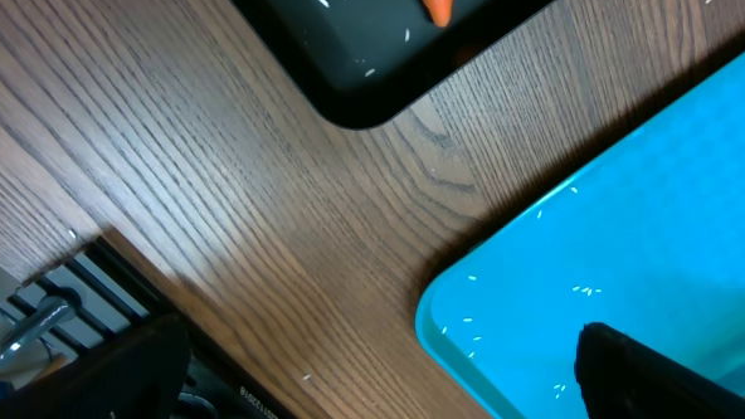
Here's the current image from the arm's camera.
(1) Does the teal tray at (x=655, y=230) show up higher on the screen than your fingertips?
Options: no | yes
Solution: yes
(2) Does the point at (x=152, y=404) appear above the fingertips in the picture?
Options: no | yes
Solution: no
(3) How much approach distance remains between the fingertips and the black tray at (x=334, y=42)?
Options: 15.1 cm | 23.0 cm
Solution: 15.1 cm
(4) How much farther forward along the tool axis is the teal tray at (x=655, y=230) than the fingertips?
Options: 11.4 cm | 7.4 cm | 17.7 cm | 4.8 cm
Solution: 17.7 cm
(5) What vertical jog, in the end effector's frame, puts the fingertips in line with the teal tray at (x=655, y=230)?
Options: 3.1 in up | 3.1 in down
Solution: 3.1 in down
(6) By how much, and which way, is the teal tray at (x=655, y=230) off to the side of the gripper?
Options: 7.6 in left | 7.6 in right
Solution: 7.6 in right
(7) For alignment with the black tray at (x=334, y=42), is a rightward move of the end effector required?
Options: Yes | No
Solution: No
